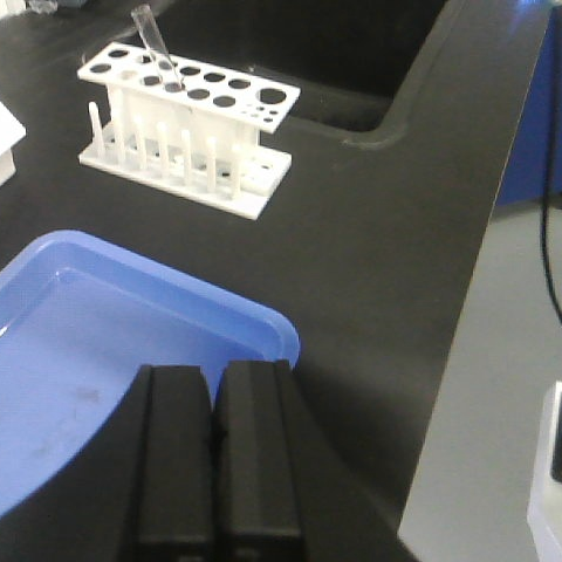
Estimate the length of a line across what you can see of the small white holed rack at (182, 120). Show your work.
True size: about 13.7 cm
Edges: (164, 190), (199, 62)
Size in the image = sqrt((199 - 164)^2 + (190 - 62)^2) = 133 px
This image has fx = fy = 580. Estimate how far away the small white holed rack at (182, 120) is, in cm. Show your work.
Depth = focal length * true size / size in the image = 580 * 13.7 / 133 = 59.7 cm
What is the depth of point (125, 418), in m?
0.10
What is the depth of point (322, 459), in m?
0.09
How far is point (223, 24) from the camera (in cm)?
107.6
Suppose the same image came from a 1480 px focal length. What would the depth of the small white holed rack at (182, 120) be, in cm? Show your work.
Depth = focal length * true size / size in the image = 1480 * 13.7 / 133 = 152.5 cm
